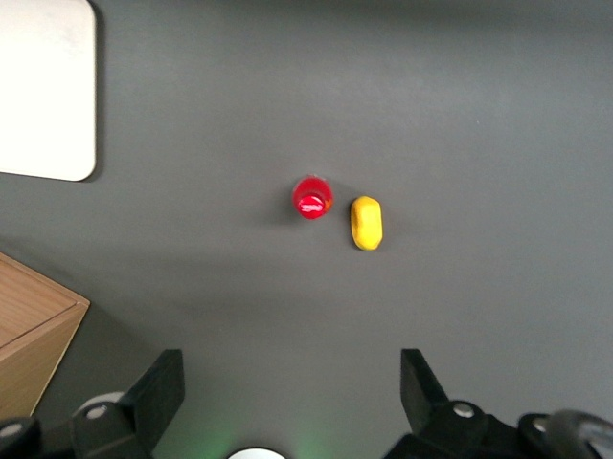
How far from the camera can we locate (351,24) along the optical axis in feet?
1.73

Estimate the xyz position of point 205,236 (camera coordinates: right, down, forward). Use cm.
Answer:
(-16.8, 1.1, 58.8)

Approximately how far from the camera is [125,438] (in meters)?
0.08

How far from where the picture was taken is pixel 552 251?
590 millimetres

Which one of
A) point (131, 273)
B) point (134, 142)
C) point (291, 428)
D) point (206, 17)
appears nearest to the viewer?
point (206, 17)

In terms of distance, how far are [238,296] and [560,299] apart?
0.53m

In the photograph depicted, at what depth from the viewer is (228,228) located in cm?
58.5

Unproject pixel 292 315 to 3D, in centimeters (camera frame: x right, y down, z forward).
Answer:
(-3.1, 14.2, 61.3)

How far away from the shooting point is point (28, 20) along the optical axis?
1.727 ft

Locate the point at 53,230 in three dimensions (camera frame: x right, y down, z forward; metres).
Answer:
(-0.415, 0.002, 0.588)

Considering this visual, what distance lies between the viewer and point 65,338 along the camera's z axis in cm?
58.9

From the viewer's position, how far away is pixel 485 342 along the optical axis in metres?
0.62

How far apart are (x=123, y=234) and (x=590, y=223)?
0.75 meters

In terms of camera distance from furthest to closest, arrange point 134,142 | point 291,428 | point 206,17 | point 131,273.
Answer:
point 291,428 → point 131,273 → point 134,142 → point 206,17

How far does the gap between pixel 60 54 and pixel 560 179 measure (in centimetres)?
77.6

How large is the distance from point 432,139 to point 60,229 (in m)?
0.60

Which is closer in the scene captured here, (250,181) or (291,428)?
(250,181)

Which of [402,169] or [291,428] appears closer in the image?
[402,169]

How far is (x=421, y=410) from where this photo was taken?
11.0cm

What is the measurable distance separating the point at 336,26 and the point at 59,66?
41.0 cm

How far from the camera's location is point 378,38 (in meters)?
0.53

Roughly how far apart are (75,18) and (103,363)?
0.55 m
